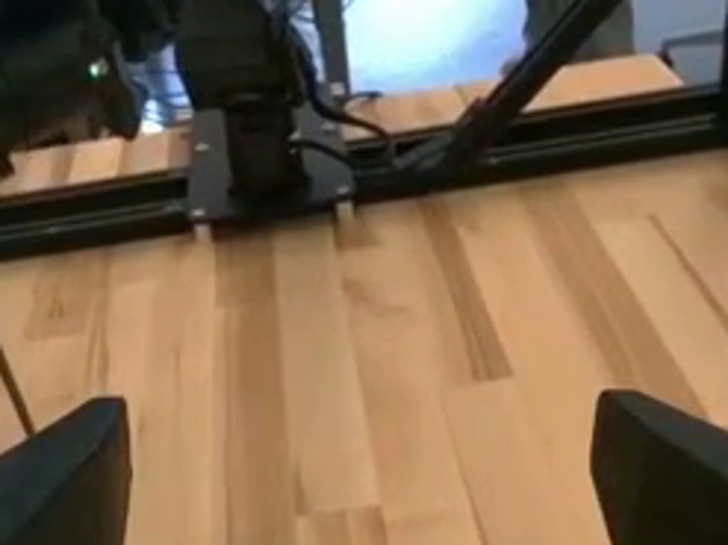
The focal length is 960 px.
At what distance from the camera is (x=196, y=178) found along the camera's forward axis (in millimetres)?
743

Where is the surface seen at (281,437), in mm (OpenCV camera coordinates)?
(-48, 92, 534)

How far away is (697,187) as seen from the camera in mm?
711

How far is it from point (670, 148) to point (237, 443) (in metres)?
0.42

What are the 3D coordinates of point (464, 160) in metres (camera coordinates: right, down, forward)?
(0.073, -0.085, 0.737)

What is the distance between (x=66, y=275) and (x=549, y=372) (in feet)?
1.16

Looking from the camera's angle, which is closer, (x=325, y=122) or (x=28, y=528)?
(x=28, y=528)

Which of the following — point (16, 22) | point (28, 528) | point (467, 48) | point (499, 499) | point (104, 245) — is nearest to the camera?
point (28, 528)

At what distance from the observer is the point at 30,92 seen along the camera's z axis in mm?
383

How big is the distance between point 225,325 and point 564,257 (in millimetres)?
230

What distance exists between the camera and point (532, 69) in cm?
70.8

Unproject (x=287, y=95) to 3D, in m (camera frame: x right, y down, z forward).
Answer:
(-0.057, -0.126, 0.679)

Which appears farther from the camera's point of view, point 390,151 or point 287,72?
point 390,151

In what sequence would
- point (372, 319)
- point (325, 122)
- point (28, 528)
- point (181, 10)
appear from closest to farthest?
point (28, 528), point (181, 10), point (372, 319), point (325, 122)

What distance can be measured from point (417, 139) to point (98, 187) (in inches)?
10.13

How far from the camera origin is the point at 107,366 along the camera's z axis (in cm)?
60.0

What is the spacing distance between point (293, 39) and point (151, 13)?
0.24 m

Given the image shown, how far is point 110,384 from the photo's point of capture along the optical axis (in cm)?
58.3

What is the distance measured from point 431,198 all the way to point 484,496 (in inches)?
11.70

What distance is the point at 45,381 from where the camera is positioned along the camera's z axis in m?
0.59

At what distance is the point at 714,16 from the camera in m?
2.72

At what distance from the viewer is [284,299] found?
0.64 metres

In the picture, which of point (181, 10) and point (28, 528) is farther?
point (181, 10)
